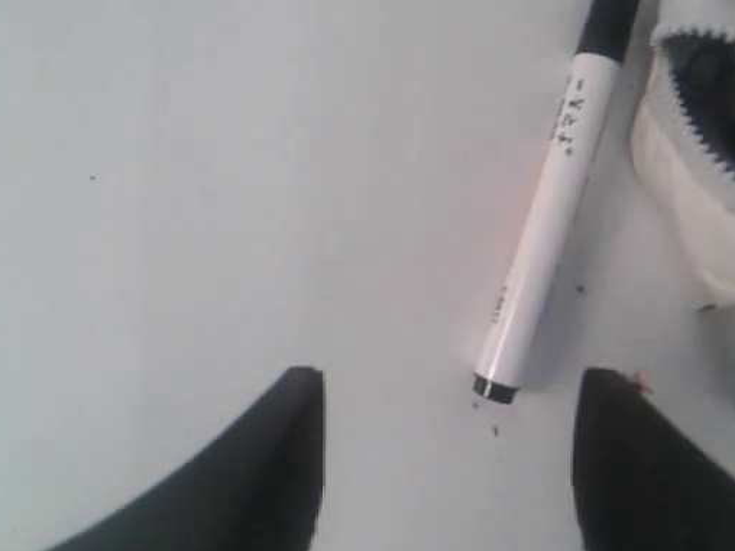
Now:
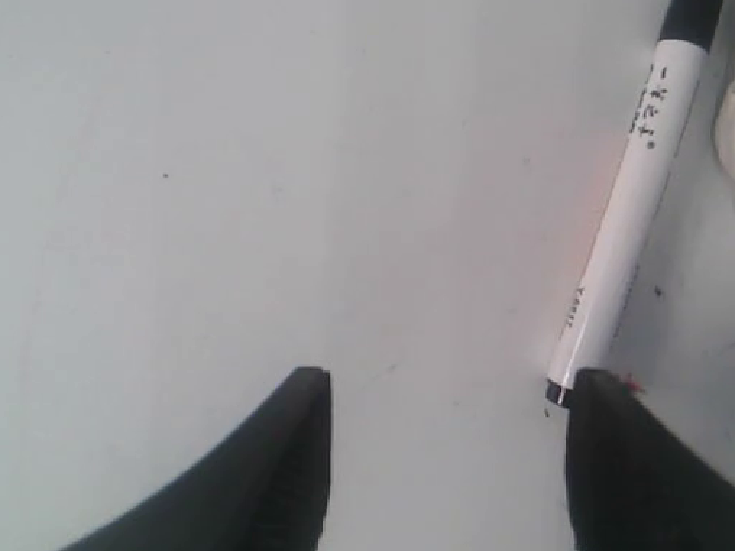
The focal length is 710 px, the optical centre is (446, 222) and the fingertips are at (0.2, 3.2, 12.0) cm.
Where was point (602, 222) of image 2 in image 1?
[525, 224]
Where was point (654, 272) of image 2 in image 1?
[575, 271]
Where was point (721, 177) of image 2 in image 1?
[635, 181]
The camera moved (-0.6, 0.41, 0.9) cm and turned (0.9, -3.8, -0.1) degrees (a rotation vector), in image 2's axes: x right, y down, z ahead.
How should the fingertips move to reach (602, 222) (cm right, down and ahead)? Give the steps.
In image 1: (525, 224)
Lens distortion: small
Without the rotation = (525, 224) rotated by (-0.9, 3.8, 0.1) degrees = (573, 235)
Shift in x = 573 − 602 = -29 px
Pixels from centre = 573 − 446 = 127 px
Depth = (focal length × move right − pixels from centre × move ahead) ÷ shift = (710 × (-0.6) − 127 × 0.9) ÷ (-29) = (-426 − 114.3) ÷ (-29) = -540.3 ÷ (-29) = 18.6 cm
Right of the camera = (x − centre x) × depth ÷ focal length = (602 − 446) × 18.6 ÷ 710 = 4.1 cm
Down from the camera = (y − centre y) × depth ÷ focal length = (222 − 222) × 18.6 ÷ 710 = 0.0 cm
Offset = (right, down, depth) − fingertips = (4.1, 0.0, 18.6) − (0.2, 3.2, 12.0) = (3.9, -3.2, 6.6) cm
Between the fingers? no
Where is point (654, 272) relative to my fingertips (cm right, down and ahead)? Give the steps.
In image 1: (575, 271)
Lens distortion: small
Without the rotation = (575, 271) rotated by (-0.9, 3.8, 0.1) degrees = (624, 283)
Shift in x = 624 − 654 = -30 px
Pixels from centre = 624 − 446 = 178 px
Depth = (focal length × move right − pixels from centre × move ahead) ÷ shift = (710 × (-0.6) − 178 × 0.9) ÷ (-30) = (-426 − 160.2) ÷ (-30) = -586.2 ÷ (-30) = 19.5 cm
Right of the camera = (x − centre x) × depth ÷ focal length = (654 − 446) × 19.5 ÷ 710 = 5.7 cm
Down from the camera = (y − centre y) × depth ÷ focal length = (272 − 222) × 19.5 ÷ 710 = 1.4 cm
Offset = (right, down, depth) − fingertips = (5.7, 1.4, 19.5) − (0.2, 3.2, 12.0) = (5.5, -1.8, 7.5) cm
Between the fingers? no
